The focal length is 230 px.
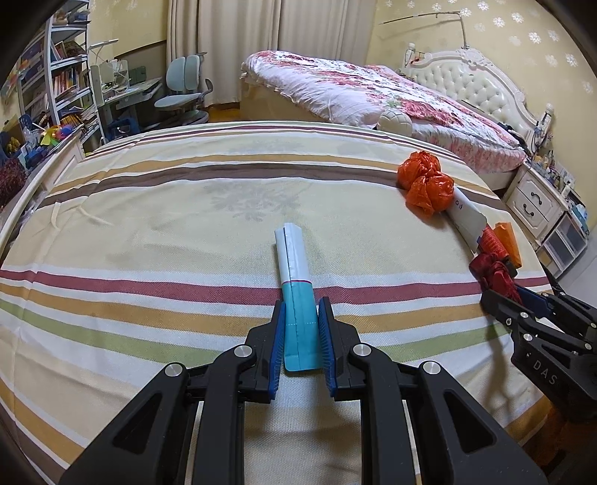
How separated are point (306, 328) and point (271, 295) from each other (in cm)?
3.2

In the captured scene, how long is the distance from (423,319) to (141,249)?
206 millimetres

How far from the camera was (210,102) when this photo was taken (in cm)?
205.3

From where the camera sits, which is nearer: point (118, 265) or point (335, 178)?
point (118, 265)

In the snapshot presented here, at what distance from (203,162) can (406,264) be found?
23.0cm

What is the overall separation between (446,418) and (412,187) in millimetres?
203

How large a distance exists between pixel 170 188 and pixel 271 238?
4.87 inches

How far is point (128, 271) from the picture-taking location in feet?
0.424

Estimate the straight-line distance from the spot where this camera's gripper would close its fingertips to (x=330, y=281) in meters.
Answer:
0.027

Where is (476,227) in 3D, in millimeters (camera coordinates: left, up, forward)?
(-156, 21, 161)

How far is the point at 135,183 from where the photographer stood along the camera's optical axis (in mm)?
198

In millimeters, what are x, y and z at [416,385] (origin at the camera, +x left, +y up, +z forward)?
(-40, -47, 62)

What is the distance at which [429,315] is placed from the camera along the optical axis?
0.428ft

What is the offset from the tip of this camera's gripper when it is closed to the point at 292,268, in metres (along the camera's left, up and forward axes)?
(0.005, 0.024, 0.002)

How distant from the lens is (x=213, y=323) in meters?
0.117

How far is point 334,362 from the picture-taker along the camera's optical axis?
7.5cm

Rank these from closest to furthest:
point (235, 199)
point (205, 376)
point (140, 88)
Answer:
point (205, 376) → point (235, 199) → point (140, 88)

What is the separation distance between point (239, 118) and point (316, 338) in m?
2.342

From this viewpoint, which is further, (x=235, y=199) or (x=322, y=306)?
(x=235, y=199)

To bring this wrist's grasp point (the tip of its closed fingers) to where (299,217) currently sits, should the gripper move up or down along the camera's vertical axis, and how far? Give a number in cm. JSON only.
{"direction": "up", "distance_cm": 6.1}

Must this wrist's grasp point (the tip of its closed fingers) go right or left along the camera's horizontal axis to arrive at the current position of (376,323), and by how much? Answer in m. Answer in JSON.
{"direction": "right", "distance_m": 0.044}

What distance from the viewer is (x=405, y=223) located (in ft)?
0.615

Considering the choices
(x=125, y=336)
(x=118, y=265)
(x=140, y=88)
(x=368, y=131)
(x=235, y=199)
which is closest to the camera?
(x=125, y=336)

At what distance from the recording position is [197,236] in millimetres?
157

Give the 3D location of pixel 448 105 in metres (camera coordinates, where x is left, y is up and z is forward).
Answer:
(-1.000, 0.988, 1.081)

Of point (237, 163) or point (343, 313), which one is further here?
point (237, 163)

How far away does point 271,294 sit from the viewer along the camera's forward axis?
133 mm
